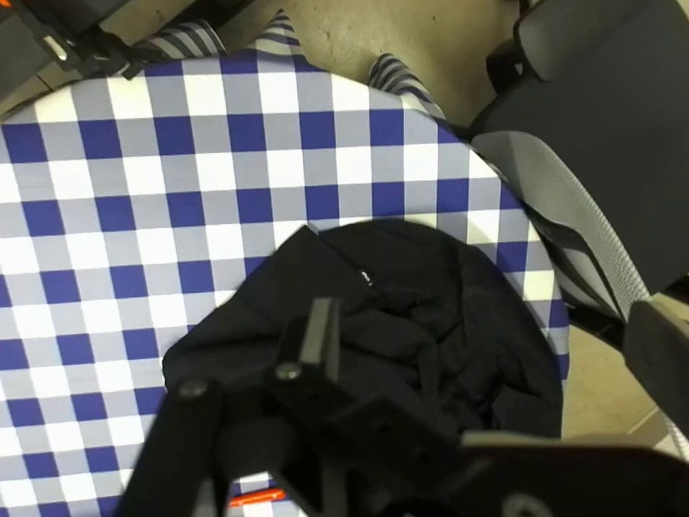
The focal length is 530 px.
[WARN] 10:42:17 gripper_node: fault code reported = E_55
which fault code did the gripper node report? E_55
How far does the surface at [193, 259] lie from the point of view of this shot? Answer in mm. About 669 mm from the camera.
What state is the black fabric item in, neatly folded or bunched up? It's loosely bunched up with lots of creases.
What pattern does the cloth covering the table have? It has a blue, white and grey checked pattern.
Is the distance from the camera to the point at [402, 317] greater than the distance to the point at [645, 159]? No.
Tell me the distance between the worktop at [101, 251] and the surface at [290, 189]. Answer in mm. 241 mm
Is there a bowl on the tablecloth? No, no bowl there.
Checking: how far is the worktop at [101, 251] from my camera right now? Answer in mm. The worktop at [101, 251] sits about 661 mm away.
